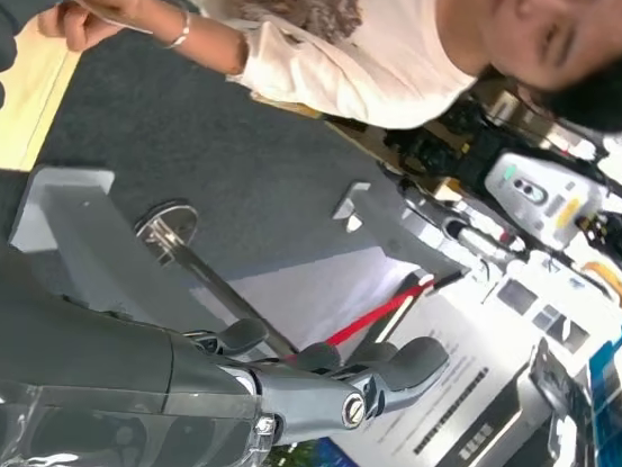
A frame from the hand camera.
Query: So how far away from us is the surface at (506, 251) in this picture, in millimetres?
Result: Around 1935 mm
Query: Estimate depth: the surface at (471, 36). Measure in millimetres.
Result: Around 647 mm
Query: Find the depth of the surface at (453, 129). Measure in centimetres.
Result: Around 196.0 cm
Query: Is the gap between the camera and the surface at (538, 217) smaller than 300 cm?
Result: Yes
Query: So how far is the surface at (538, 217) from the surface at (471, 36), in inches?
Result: Around 51.1 in
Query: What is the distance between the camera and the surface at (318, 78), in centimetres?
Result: Around 72.9 cm
